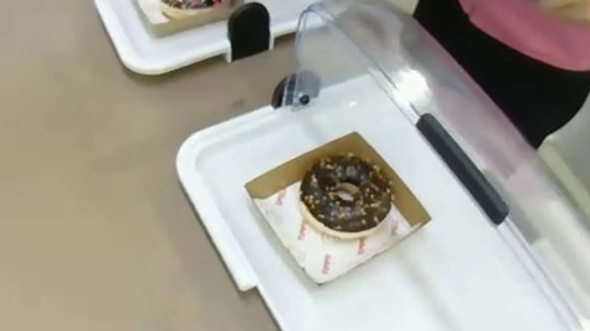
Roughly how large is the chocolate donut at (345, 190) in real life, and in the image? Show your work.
True size ≈ 9.2 cm
Edges: (303, 177), (388, 215)
Size in the image = √((388 − 303)² + (215 − 177)²) = 93 px
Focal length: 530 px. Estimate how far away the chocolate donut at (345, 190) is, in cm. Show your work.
Distance = focal length × true size / size in the image = 530 × 9.2 / 93 = 52.4 cm
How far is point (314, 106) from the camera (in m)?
0.587
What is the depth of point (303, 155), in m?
0.538
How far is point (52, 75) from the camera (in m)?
0.606
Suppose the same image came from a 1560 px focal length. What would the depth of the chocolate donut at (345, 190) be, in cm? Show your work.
Distance = focal length × true size / size in the image = 1560 × 9.2 / 93 = 154.3 cm
